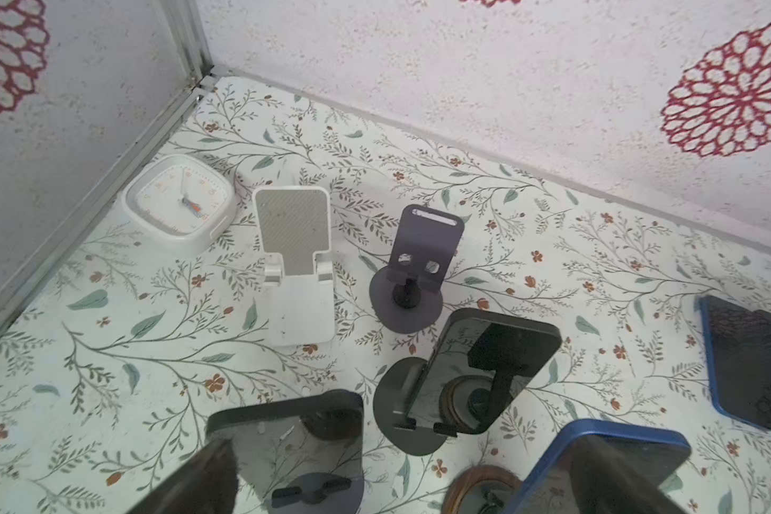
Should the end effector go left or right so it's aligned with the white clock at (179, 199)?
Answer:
Left.
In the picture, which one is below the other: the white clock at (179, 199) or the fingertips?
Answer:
The fingertips.
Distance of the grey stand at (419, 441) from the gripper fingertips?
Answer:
0.270 m.
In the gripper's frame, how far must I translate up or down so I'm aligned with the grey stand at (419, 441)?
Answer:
0.214 m down.
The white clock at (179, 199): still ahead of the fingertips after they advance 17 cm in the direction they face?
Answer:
Yes.
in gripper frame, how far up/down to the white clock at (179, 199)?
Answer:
0.035 m down.
